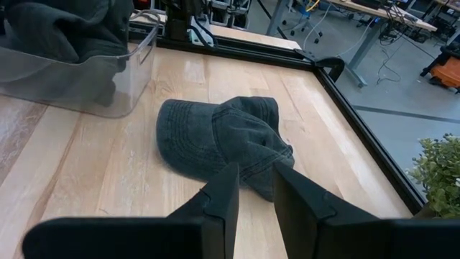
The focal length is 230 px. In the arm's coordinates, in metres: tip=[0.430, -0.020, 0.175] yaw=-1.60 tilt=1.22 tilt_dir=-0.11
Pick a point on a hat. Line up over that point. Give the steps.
Hat: at (213, 135)
Spot straight below the gripper: below the picture
Gap right in the picture ≈ -0.009 m
Gap up in the picture ≈ 0.160 m
Picture right, in the arm's axes = (cos(yaw), sin(yaw)) = (cos(-1.60), sin(-1.60)) = (-0.029, -1.000)
Picture up, in the arm's axes = (-sin(yaw), cos(yaw)) = (1.000, -0.029)
Move = gap right * picture right + gap up * picture up = -0.009 * (-0.029, -1.000) + 0.160 * (1.000, -0.029) = (0.160, 0.004) m
Target = tip + move = (0.430, -0.020) + (0.160, 0.004) = (0.590, -0.016) m
Distance to move = sqrt(0.160^2 + 0.004^2) = 0.160 m
Already lined up (within 0.02 m)? 0.160 >= 0.02, so no
